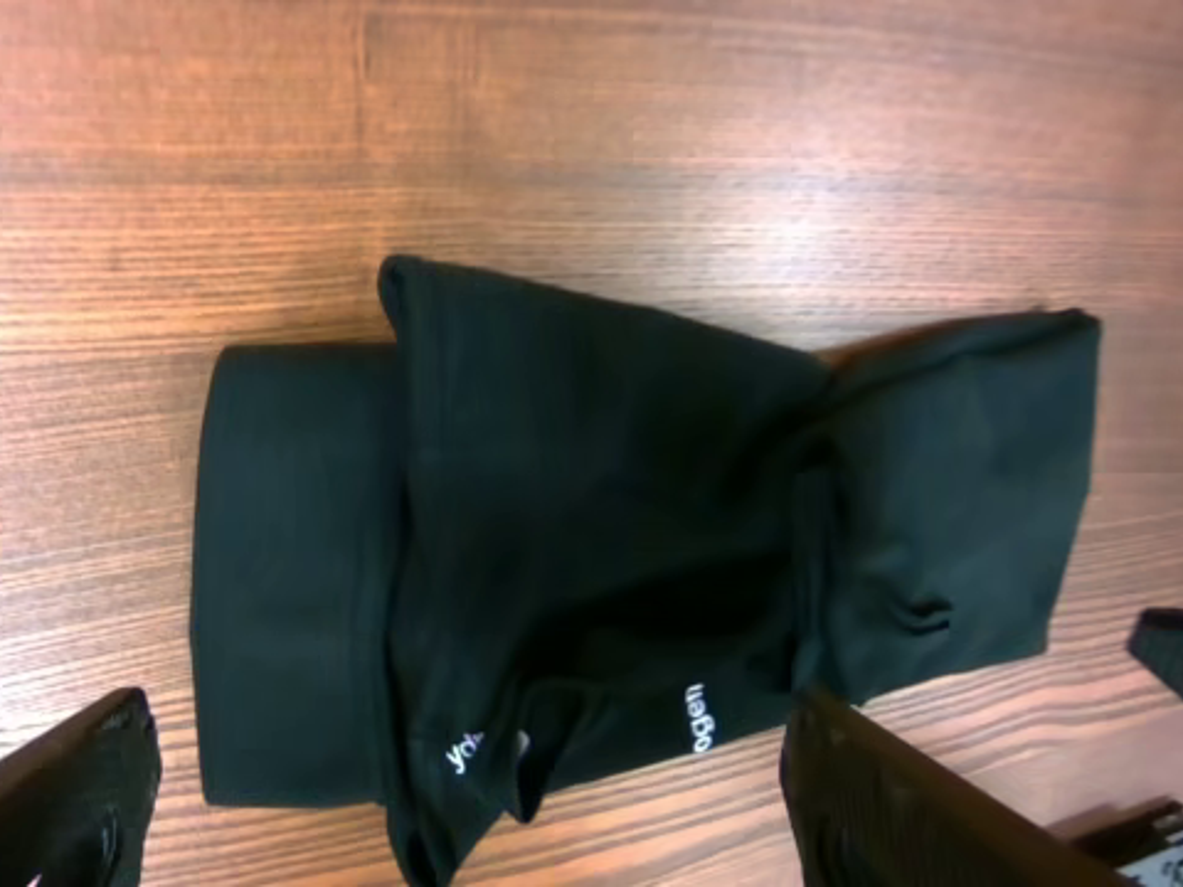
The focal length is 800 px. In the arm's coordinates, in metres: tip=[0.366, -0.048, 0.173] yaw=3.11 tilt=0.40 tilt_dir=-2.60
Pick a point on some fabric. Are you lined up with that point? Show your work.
Fabric: pixel (577, 521)
Going straight down, the gripper lands at: (290, 422)
Offset right in the image ≈ 0.097 m
Offset up in the image ≈ -0.038 m
Image right, in the arm's axes = (cos(yaw), sin(yaw)) = (cos(3.11), sin(3.11)) = (-1.000, 0.032)
Image up, in the arm's axes = (-sin(yaw), cos(yaw)) = (-0.032, -1.000)
Move = offset right * image right + offset up * image up = 0.097 * (-1.000, 0.032) + (-0.038) * (-0.032, -1.000) = (-0.096, 0.041) m
New position = tip + move = (0.366, -0.048) + (-0.096, 0.041) = (0.270, -0.007) m
Length of the move = sqrt((-0.096)^2 + 0.041^2) = 0.104 m
Lined up (within 0.02 m)? 0.104 >= 0.02, so no
